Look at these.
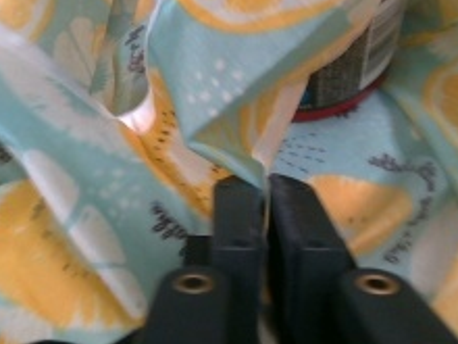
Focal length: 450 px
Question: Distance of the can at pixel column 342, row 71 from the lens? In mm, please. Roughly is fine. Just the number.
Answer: 136

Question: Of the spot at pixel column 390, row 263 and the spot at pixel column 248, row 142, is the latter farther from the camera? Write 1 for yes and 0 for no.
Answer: 0

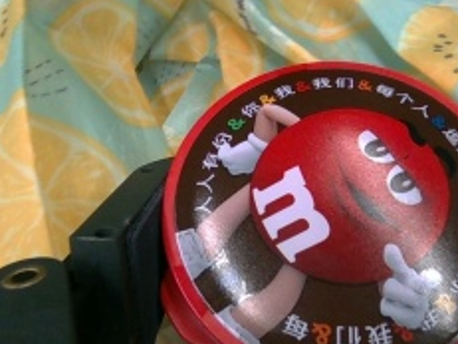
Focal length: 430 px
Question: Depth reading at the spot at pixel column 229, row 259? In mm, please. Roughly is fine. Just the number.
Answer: 64

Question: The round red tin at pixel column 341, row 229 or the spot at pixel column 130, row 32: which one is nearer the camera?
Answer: round red tin at pixel column 341, row 229

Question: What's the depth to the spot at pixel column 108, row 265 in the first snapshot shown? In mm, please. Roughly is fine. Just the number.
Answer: 97

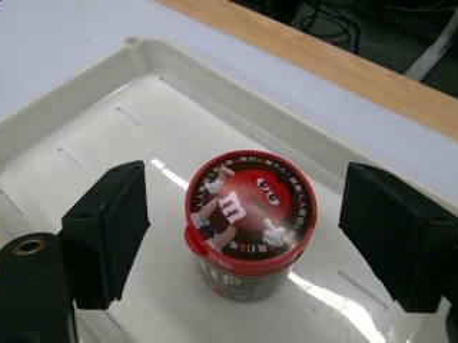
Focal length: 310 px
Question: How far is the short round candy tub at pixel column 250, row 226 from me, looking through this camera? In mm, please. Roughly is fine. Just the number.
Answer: 144

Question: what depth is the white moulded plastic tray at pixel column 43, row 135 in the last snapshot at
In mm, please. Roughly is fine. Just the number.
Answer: 262

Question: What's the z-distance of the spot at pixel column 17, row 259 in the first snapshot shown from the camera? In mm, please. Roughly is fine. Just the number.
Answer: 112

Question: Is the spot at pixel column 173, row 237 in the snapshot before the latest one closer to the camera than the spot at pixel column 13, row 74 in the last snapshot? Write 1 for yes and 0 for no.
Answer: 1

